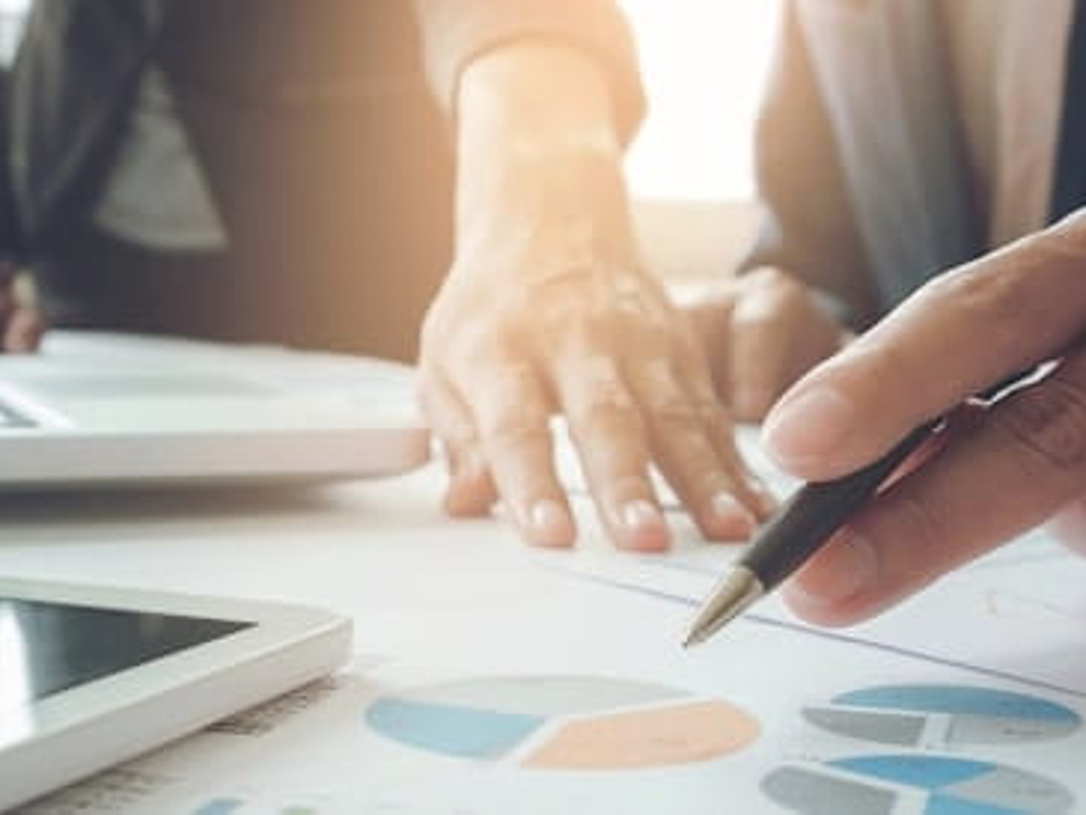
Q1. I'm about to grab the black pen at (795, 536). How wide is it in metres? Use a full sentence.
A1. A gripper closing on the black pen at (795, 536) needs an opening of about 0.011 m.

